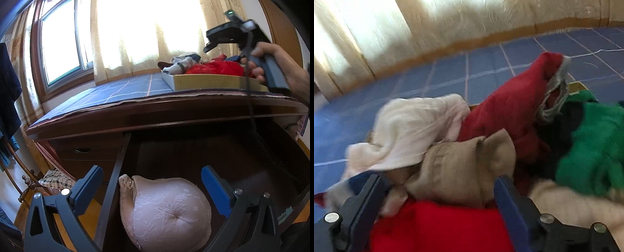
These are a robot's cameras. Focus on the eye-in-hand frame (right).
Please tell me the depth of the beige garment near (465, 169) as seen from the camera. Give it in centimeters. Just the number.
13.8
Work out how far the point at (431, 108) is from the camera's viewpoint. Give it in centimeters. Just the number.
17.7
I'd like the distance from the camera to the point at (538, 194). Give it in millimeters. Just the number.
125
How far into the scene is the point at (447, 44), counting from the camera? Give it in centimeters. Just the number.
49.2
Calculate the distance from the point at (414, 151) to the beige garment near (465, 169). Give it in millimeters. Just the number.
46
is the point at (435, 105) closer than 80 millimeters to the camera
no
